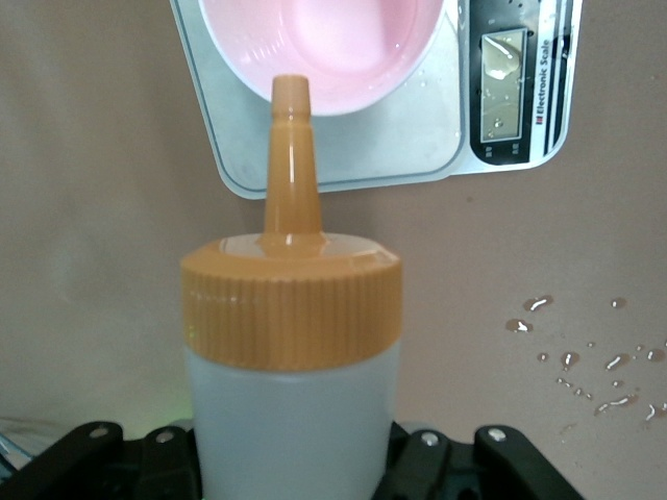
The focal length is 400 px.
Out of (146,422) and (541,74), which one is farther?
(146,422)

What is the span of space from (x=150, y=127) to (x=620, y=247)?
1.065ft

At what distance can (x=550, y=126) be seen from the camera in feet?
0.708

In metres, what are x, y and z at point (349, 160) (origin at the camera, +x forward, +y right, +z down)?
(0.227, 0.008, -0.051)

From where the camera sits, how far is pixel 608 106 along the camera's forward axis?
0.737ft

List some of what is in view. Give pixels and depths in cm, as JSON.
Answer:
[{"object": "pink cup", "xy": [325, 47], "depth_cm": 19.7}, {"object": "sauce bottle", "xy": [292, 354], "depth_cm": 8.7}]

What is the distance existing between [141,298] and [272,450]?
307 mm

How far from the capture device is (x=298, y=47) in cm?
19.7

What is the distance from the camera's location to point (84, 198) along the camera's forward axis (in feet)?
1.025

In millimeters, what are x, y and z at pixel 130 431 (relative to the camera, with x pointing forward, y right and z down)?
(456, -234, 206)

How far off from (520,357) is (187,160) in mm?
292

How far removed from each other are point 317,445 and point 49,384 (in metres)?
0.477

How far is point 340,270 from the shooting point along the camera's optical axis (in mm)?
191

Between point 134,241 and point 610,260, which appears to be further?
point 134,241

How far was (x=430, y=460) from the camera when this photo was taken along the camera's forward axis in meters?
0.100

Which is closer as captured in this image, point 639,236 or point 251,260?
point 251,260

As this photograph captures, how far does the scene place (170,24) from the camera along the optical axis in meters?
0.242

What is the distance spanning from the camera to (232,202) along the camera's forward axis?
0.293m
